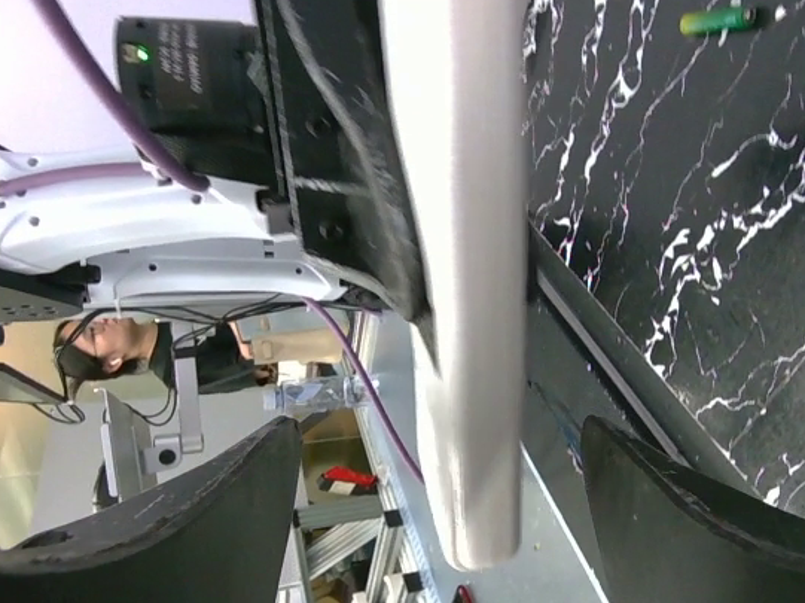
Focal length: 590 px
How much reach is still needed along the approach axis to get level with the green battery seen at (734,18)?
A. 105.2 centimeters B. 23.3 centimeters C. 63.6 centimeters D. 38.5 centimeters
B.
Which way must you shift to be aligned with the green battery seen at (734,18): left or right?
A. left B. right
B.
